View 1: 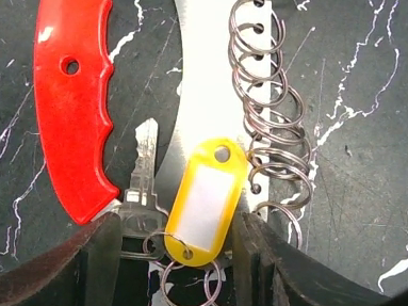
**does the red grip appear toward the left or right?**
Left.

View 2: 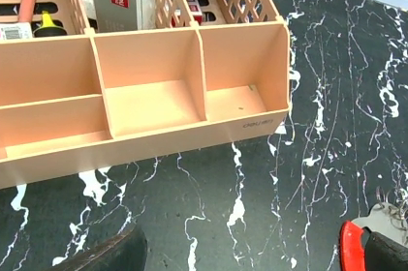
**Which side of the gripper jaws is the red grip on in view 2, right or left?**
Right.

